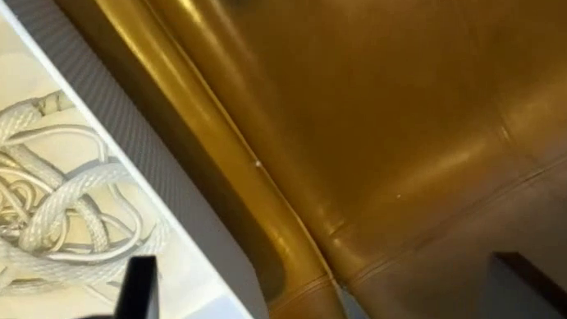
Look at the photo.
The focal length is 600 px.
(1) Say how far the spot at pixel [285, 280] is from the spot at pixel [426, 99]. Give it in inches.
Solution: roughly 8.7 in
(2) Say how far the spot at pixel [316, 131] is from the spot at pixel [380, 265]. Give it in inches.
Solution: roughly 5.7 in
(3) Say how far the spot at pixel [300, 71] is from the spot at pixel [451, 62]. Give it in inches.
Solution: roughly 5.5 in
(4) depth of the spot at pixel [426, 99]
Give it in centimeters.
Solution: Looks like 58.9 cm.
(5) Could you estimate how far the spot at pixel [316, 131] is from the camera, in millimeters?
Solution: About 579 mm from the camera.
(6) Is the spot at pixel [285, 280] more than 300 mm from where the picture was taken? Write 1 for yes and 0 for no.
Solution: 1
